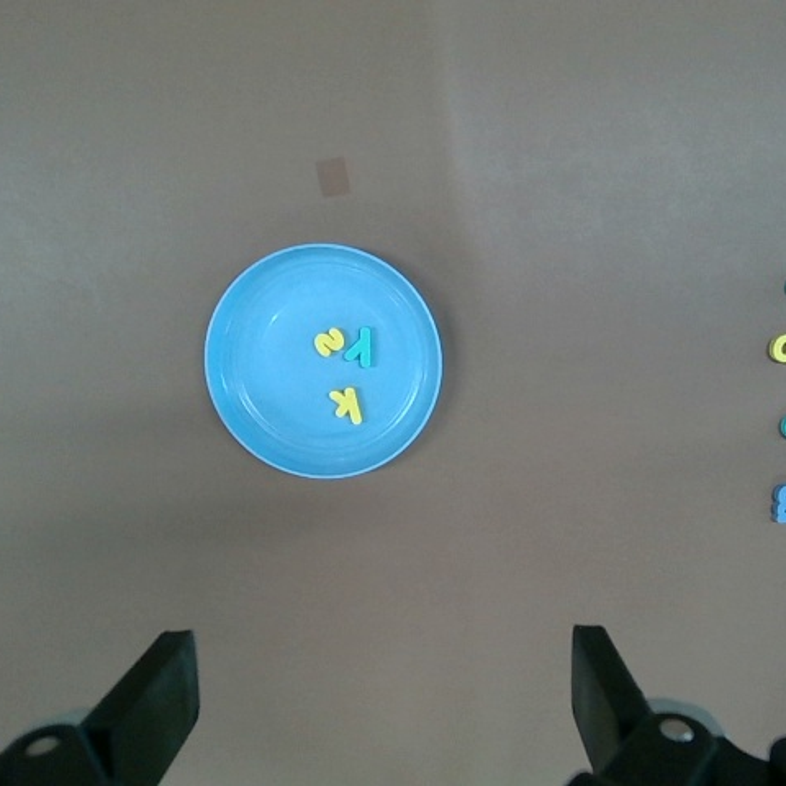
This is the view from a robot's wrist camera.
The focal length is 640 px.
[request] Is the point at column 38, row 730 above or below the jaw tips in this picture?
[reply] Below.
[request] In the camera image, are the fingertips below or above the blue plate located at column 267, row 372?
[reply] Below.
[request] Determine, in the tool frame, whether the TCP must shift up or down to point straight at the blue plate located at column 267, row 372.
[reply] Up.
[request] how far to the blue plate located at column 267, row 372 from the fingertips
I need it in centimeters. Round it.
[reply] Approx. 41 cm.
